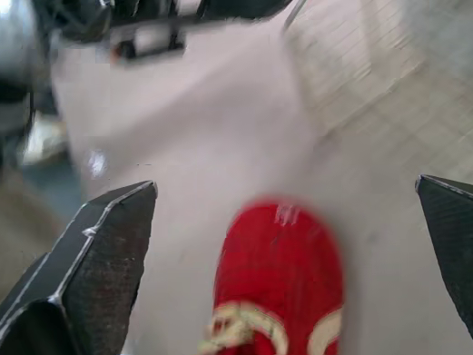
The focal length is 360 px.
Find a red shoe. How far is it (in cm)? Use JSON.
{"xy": [278, 282], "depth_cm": 19.8}
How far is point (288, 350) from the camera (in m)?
0.170
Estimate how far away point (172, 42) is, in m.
0.214
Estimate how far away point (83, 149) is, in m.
0.394
